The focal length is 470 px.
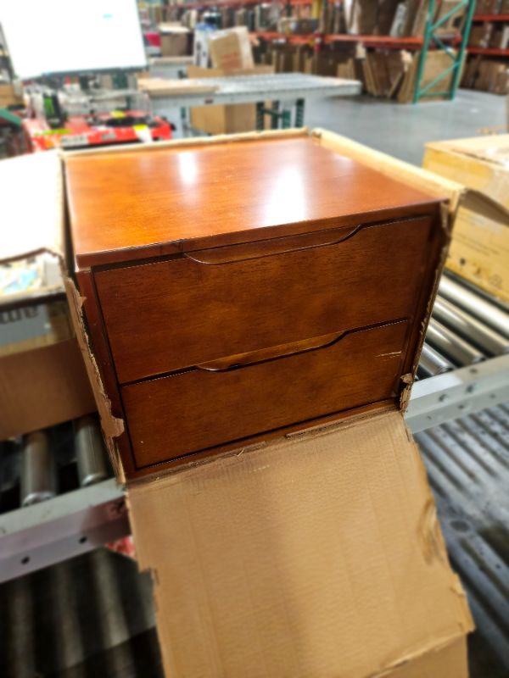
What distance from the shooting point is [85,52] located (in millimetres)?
1717

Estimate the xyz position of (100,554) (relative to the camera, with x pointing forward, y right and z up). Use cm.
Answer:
(115, -38, -53)

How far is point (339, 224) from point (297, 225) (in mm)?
51

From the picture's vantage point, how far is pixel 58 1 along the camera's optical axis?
61.9 inches

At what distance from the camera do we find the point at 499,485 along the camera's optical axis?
4.16 ft

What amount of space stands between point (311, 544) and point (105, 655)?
0.60 meters

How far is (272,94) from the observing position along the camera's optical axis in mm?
2314

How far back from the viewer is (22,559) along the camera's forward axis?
0.63 meters

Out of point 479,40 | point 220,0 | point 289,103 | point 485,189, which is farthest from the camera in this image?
point 220,0

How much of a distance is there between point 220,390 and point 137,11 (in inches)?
68.6

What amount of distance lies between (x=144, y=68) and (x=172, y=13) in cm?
957

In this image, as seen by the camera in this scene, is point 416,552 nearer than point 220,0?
Yes

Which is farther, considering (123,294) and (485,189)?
(485,189)

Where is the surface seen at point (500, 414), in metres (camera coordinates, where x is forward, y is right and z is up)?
(1.48, 0.78, -0.24)

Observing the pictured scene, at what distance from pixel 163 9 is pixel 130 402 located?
37.8 ft

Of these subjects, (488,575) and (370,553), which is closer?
(370,553)

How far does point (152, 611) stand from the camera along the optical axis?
3.41 feet

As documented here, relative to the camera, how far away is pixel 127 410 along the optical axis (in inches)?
22.3

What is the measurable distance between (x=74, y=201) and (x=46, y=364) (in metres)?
0.26

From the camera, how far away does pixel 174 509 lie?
64 centimetres

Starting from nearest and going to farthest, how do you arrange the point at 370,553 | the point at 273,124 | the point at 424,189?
the point at 424,189
the point at 370,553
the point at 273,124

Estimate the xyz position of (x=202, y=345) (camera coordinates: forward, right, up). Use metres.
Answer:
(0.54, -0.06, -0.01)

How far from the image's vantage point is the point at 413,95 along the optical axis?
558 cm
